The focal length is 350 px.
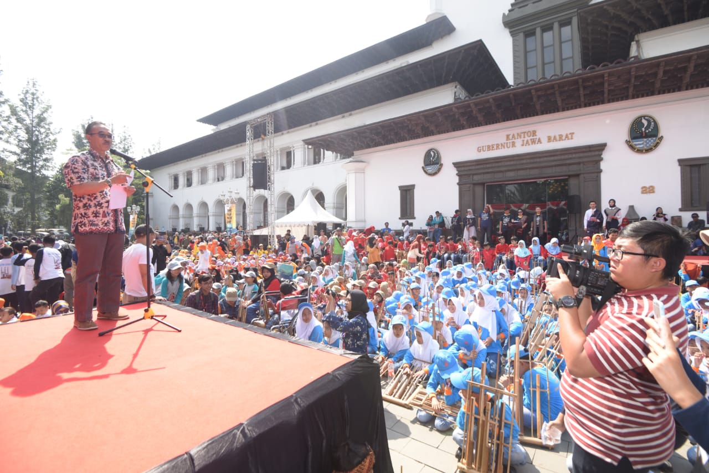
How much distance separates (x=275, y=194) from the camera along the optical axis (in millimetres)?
25266

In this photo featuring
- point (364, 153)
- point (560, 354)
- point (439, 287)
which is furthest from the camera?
point (364, 153)

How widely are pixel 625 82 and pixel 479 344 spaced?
34.1 ft

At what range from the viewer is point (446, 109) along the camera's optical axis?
44.3 ft

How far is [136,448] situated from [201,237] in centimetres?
1809

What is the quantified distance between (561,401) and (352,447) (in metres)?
3.28

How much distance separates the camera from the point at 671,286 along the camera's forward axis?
61.3 inches

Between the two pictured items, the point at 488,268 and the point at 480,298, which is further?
the point at 488,268

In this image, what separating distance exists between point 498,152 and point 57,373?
46.5 feet

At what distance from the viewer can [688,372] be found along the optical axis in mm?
1412

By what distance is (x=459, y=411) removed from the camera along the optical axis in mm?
3828

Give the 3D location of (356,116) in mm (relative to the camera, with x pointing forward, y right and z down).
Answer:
(20484, 147, -7050)

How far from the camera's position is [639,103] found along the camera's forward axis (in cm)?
1083

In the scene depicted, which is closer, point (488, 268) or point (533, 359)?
point (533, 359)

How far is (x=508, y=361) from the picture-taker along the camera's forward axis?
4.24 meters

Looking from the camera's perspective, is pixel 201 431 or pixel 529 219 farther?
pixel 529 219

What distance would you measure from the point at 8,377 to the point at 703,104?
599 inches

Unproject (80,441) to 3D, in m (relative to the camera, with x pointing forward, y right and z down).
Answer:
(1.46, -1.15, 0.86)

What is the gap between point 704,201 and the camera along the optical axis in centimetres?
1015

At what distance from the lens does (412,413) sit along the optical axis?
14.4 feet

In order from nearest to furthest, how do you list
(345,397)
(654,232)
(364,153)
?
(654,232), (345,397), (364,153)

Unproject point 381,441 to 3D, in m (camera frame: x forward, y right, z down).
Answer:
(2.38, 0.19, 1.40)

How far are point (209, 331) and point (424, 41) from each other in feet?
71.7
